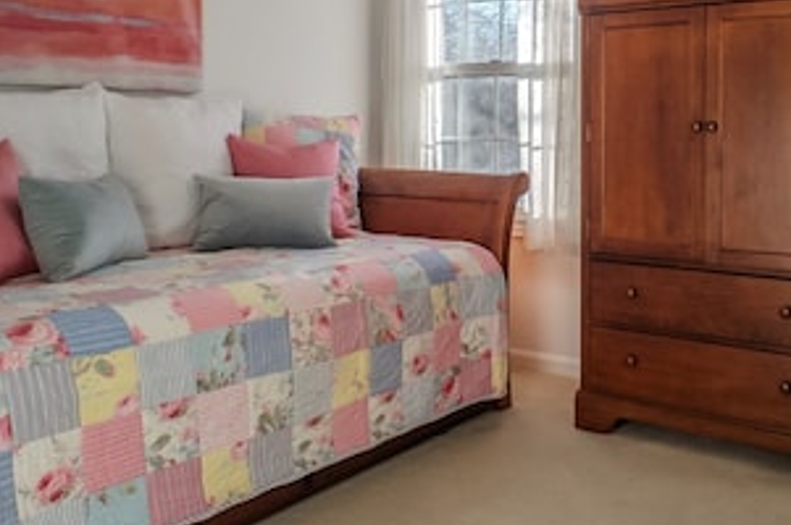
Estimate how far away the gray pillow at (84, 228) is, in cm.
239.6
